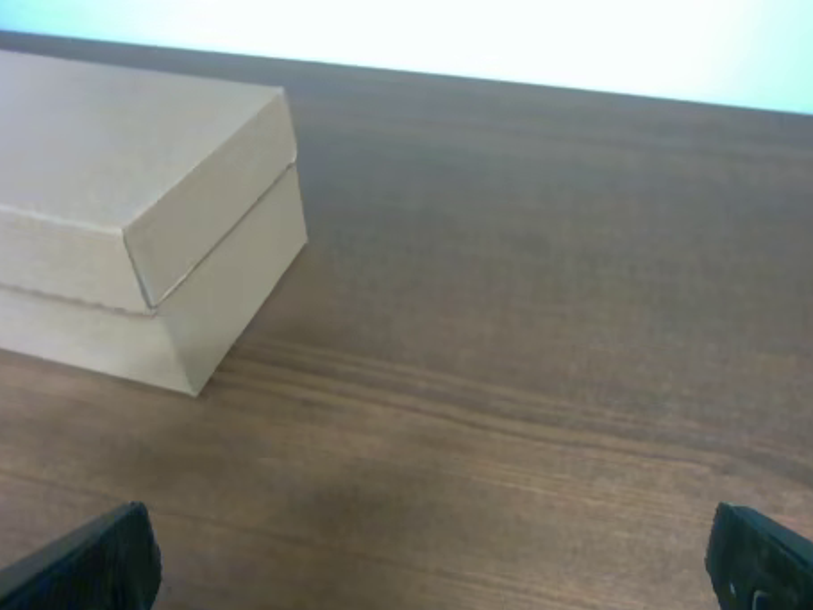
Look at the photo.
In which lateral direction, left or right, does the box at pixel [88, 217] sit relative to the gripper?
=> Left
